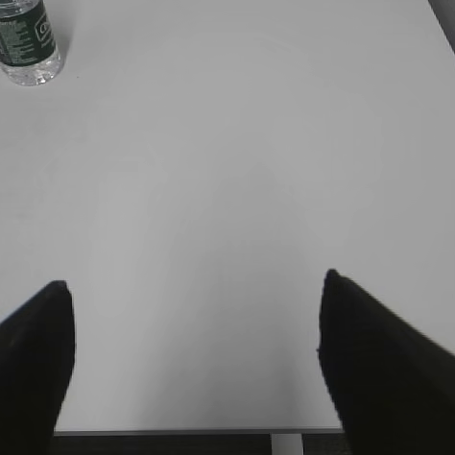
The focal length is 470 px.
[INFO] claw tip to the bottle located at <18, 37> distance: 40.1 centimetres
